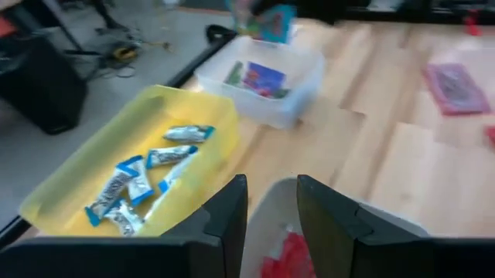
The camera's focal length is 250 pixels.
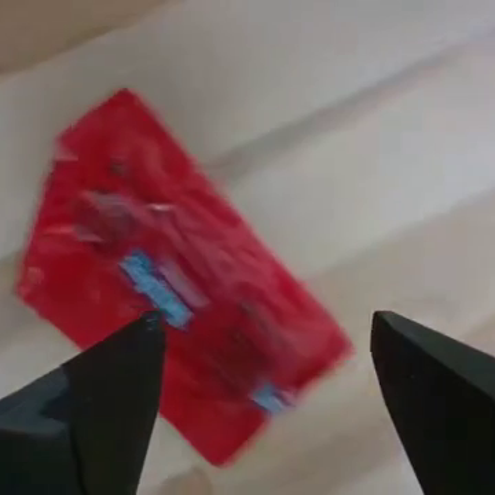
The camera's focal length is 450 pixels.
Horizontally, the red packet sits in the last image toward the left.
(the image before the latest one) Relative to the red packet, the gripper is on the left.
